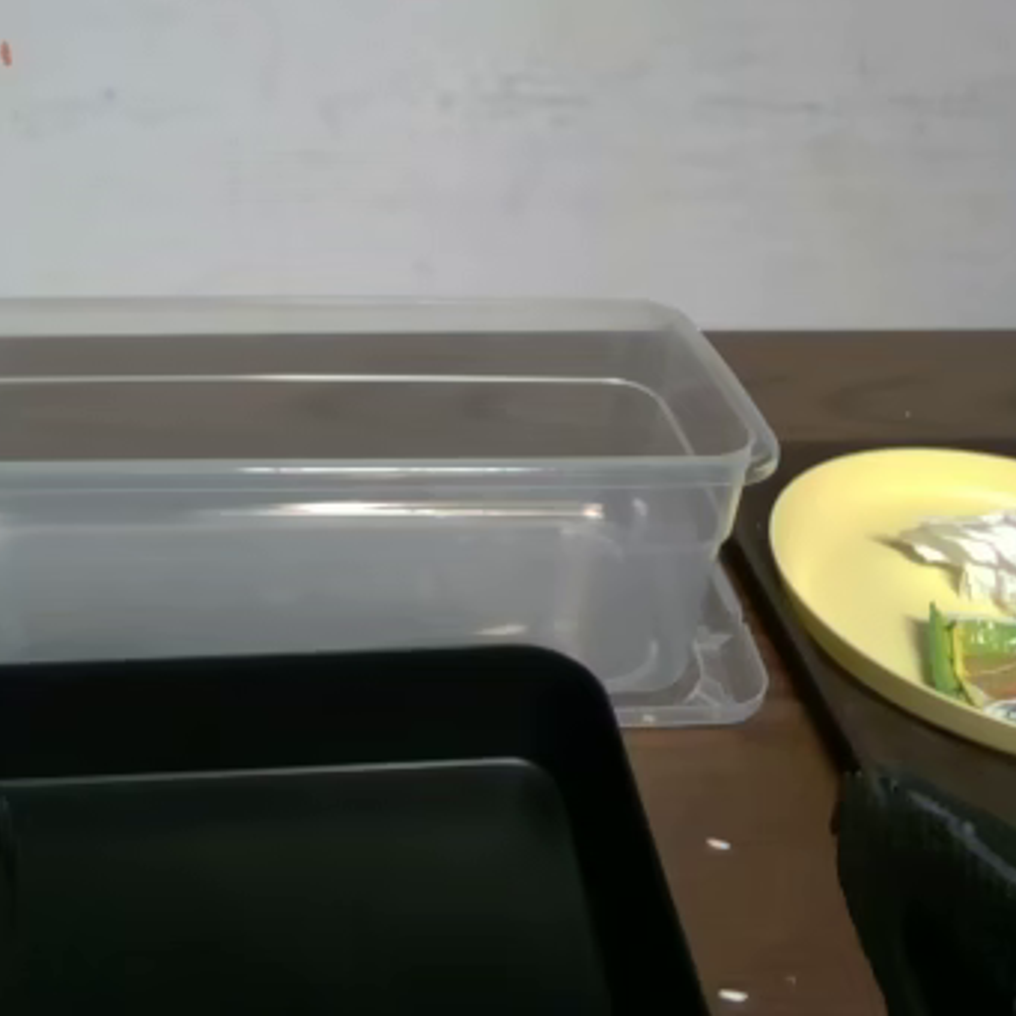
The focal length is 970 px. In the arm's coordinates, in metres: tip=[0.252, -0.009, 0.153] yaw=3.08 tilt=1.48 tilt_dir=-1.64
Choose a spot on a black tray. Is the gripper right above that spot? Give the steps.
Black tray: pixel (204, 725)
Going straight down, the gripper lands: below the picture
Offset right in the picture ≈ -0.061 m
Offset up in the picture ≈ 0.154 m
Picture right, in the arm's axes = (cos(yaw), sin(yaw)) = (cos(3.08), sin(3.08)) = (-0.998, 0.062)
Picture up, in the arm's axes = (-sin(yaw), cos(yaw)) = (-0.062, -0.998)
Move = offset right × picture right + offset up × picture up = -0.061 × (-0.998, 0.062) + 0.154 × (-0.062, -0.998) = (0.051, -0.157) m
Goal = tip + move = (0.252, -0.009) + (0.051, -0.157) = (0.303, -0.166) m
Length of the move = √(0.051² + (-0.157)²) = 0.165 m
Lined up (within 0.02 m)? 0.165 ≥ 0.02, so no
